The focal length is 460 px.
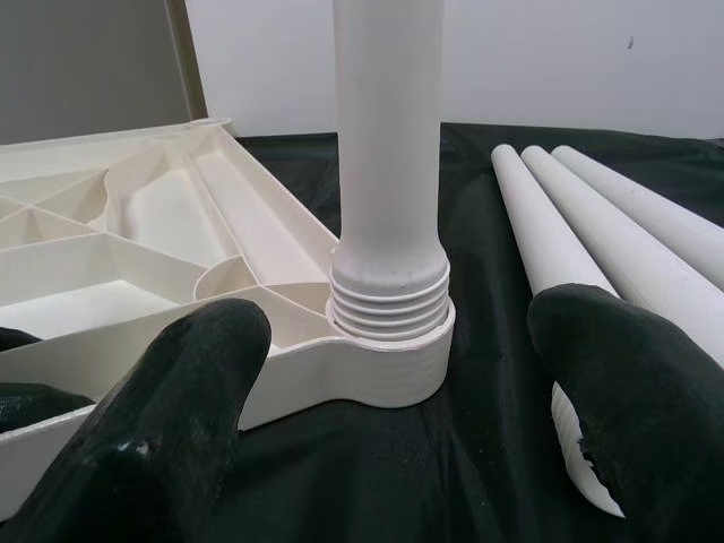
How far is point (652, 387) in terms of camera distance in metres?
0.066

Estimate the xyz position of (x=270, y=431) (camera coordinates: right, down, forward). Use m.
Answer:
(-0.037, 0.066, 0.178)

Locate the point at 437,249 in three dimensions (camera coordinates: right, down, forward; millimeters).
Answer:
(28, -5, 170)

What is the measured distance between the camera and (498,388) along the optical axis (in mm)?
193

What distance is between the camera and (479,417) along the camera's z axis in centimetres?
17.9

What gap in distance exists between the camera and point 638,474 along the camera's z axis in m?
0.067

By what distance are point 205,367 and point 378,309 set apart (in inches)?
4.02

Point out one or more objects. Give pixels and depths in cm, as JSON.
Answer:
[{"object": "corner socket", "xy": [390, 351], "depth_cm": 16.9}]

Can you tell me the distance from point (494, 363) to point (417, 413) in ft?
0.153

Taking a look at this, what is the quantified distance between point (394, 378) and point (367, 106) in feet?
0.329

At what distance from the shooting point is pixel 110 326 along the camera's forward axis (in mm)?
162

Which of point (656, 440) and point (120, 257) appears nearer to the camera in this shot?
point (656, 440)

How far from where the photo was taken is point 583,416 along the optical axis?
3.30 inches

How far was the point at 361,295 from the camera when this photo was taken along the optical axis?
16.7 centimetres

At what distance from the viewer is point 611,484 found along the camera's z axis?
0.075 metres

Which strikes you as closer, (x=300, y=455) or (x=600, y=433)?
(x=600, y=433)

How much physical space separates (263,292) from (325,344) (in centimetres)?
4.7

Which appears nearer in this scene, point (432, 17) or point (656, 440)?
point (656, 440)
